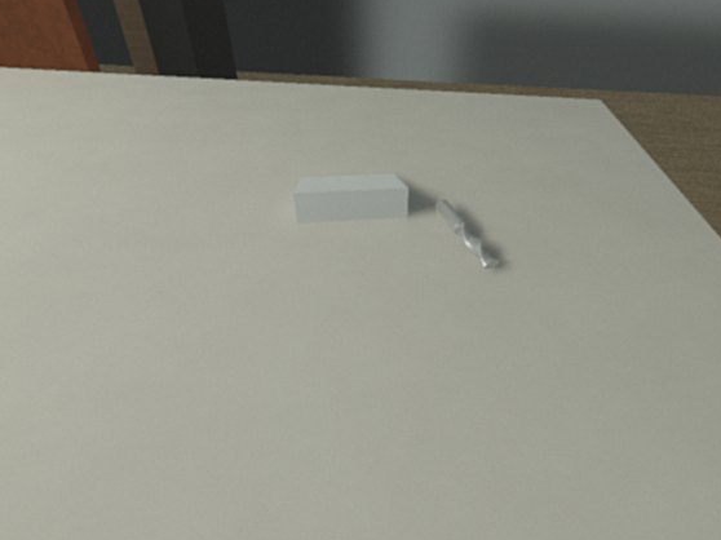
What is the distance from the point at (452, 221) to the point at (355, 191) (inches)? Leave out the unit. 2.5
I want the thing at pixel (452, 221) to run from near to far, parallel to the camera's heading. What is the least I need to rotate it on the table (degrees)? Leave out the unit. 12
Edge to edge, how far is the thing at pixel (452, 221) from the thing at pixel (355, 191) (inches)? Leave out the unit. 0.8
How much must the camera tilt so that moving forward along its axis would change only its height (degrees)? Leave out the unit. 54
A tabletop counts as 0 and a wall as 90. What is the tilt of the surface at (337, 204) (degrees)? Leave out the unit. 90
